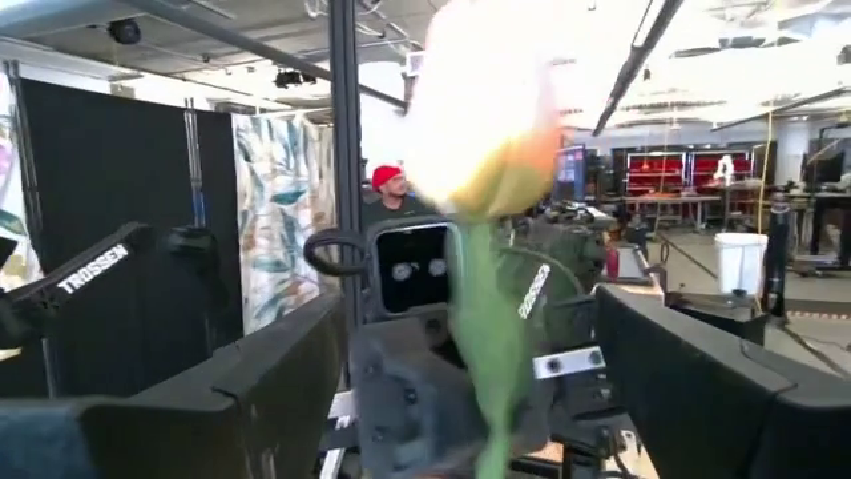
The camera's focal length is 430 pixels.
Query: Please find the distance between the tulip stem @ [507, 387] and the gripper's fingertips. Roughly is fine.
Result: 0.05 m
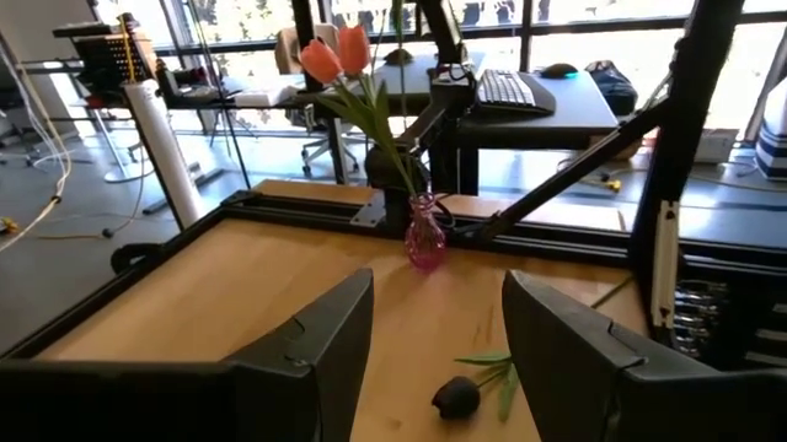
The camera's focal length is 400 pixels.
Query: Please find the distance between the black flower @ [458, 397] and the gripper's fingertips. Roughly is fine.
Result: 0.31 m
